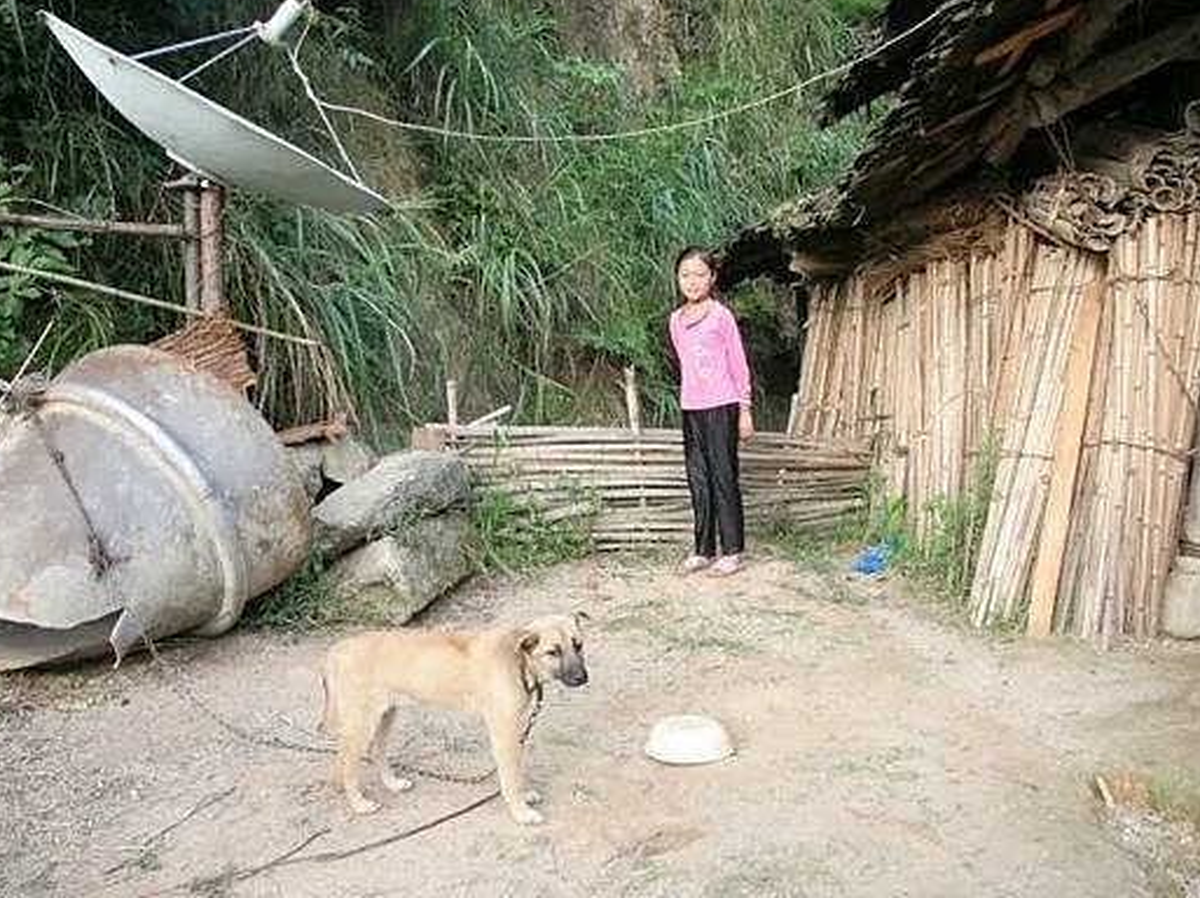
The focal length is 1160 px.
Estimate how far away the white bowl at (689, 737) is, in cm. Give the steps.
Edges: (644, 748), (733, 743)
Actual span ≈ 27.3 cm
Span in the image = √((733 - 644)² + (748 - 743)²) = 89 px
Depth = focal length × actual span / span in the image = 1160 × 27.3 / 89 = 355.8 cm
